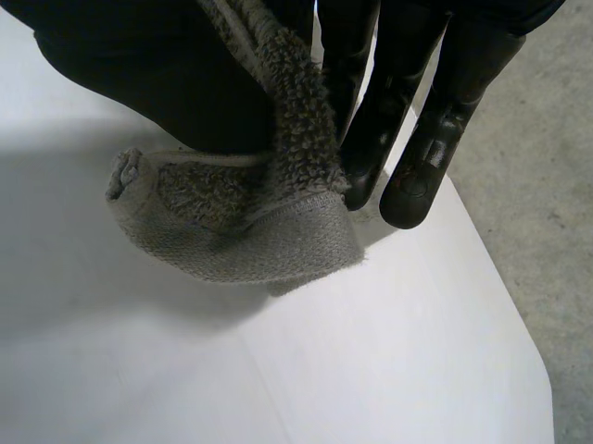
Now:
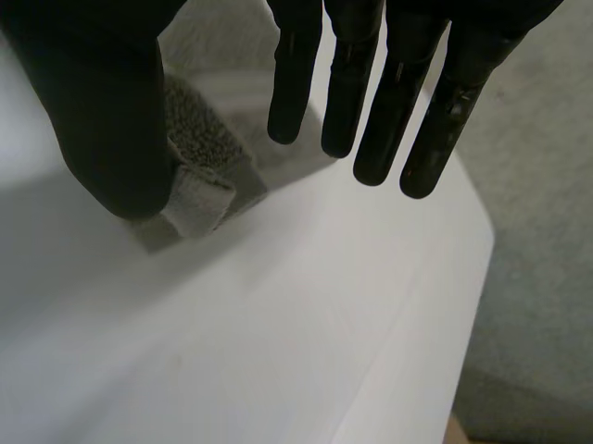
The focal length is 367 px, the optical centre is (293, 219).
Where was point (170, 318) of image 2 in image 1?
out of view
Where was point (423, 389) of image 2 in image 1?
out of view
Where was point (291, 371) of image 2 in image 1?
out of view
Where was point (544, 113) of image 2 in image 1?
out of view
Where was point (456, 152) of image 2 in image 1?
[499, 274]
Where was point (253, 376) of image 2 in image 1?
out of view
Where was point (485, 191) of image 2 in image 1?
[536, 324]
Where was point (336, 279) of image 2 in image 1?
out of view
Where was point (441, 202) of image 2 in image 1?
[498, 346]
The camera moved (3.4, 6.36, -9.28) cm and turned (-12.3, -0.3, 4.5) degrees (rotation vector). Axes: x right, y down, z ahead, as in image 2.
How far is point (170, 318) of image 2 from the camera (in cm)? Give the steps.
Same point in image 1: out of view, so can't triangulate
Depth ≈ 20.3 cm
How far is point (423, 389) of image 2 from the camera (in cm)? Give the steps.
Same point in image 1: out of view, so can't triangulate
Depth ≈ 36.4 cm
